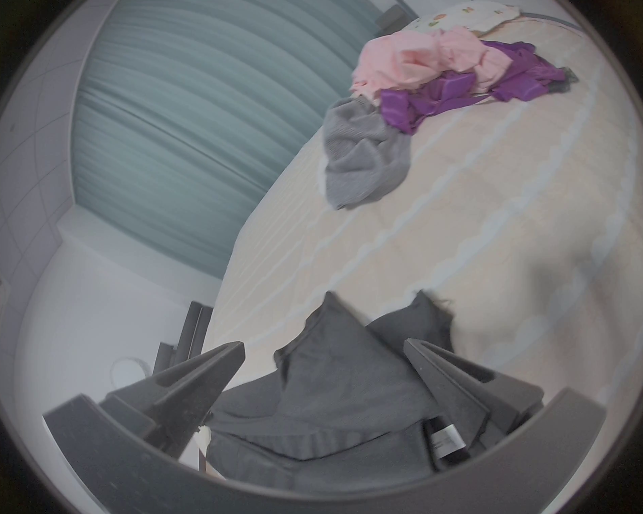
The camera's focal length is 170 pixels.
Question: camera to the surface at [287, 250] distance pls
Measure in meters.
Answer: 0.397

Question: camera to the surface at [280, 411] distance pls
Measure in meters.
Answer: 0.181

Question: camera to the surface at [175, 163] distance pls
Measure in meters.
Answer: 1.184

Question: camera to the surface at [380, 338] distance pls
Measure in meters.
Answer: 0.140

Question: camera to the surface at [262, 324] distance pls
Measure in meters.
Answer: 0.338

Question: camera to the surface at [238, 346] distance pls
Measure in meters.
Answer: 0.080

